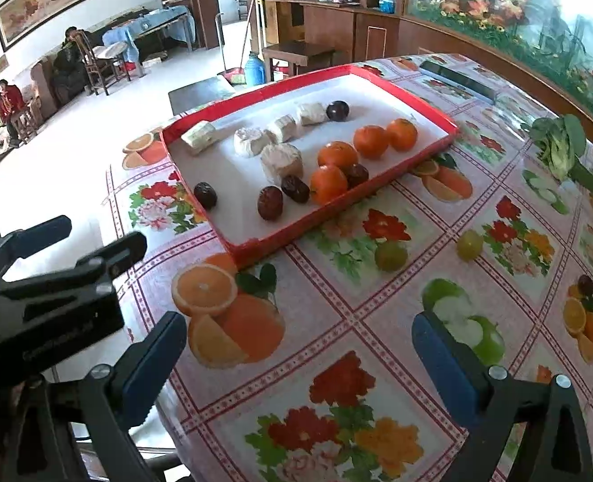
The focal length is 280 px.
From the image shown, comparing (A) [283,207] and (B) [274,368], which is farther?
(A) [283,207]

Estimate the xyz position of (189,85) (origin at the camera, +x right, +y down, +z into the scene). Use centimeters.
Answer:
(-47.6, -68.6, 101.0)

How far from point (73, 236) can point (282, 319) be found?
62.30 inches

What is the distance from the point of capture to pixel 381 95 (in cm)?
33.0

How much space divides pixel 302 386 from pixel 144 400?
4.08 inches

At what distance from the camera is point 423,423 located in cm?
13.0

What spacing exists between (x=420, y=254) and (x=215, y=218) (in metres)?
0.168

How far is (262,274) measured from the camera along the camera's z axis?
19.5 centimetres

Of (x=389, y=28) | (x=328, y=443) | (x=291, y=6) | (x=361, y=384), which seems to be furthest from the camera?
(x=291, y=6)

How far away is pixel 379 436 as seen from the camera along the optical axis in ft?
0.418

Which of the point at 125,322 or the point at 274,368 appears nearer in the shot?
the point at 274,368

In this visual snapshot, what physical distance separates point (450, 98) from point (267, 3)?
189.1cm

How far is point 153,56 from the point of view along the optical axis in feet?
9.001

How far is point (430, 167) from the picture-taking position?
0.260m

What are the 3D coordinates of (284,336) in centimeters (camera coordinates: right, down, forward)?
(-0.8, 6.1, 16.8)

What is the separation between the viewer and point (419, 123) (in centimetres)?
30.1

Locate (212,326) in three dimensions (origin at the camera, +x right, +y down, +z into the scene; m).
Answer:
(-0.055, 0.056, 0.169)

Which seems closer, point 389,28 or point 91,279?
point 91,279

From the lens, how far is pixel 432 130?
29.0 centimetres

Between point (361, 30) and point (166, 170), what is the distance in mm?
1419

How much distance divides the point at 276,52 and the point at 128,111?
1.544 m

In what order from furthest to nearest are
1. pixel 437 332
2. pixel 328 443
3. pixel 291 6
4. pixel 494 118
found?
pixel 291 6 → pixel 494 118 → pixel 328 443 → pixel 437 332

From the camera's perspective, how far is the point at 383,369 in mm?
153
